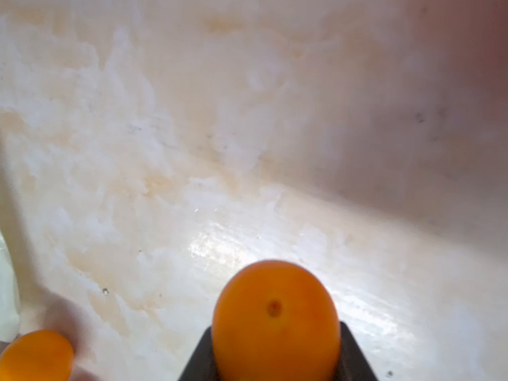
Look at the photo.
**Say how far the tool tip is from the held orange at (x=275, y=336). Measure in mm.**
24 mm.

